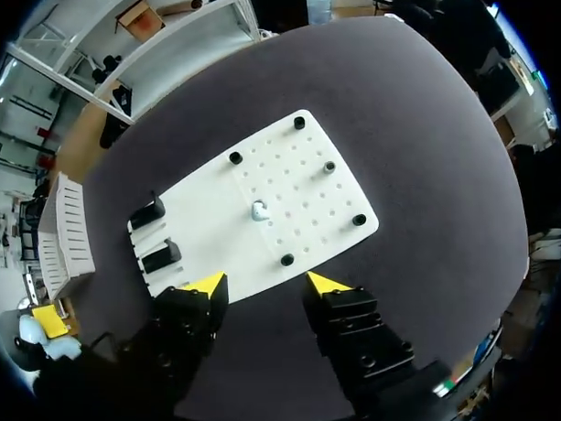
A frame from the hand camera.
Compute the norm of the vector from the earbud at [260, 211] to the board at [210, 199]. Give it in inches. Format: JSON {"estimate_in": 3.0}
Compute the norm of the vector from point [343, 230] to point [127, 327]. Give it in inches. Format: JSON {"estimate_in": 15.3}
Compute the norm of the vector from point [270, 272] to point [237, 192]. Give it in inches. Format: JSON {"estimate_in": 3.6}
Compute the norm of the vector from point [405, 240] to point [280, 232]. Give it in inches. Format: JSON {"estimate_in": 5.6}
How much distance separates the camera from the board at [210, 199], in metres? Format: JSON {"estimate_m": 0.209}
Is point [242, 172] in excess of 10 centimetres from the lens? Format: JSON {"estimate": true}
